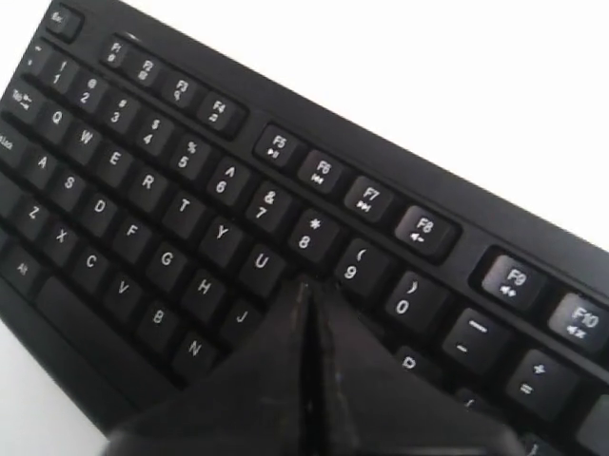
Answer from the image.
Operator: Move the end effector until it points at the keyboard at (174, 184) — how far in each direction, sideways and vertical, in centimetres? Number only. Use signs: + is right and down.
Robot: [-5.0, -2.0]
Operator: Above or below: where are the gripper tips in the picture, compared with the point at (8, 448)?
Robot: above
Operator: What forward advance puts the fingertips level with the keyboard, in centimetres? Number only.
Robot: 7.0
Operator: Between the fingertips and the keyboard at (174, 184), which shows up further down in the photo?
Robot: the fingertips
